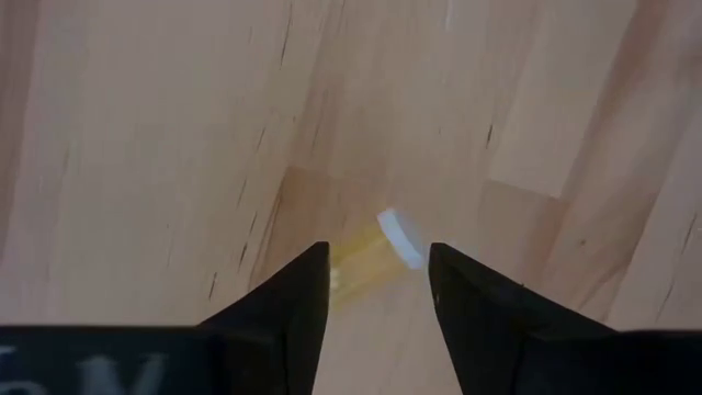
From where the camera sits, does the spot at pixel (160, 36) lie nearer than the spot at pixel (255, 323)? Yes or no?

no

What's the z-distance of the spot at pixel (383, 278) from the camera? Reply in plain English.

Somewhere near 174 millimetres.

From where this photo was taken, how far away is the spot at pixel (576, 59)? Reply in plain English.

About 163 millimetres from the camera.

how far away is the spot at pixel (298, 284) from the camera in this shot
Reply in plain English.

It's roughly 77 millimetres from the lens.

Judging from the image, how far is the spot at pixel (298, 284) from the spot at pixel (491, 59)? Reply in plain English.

Estimated: 138 millimetres.

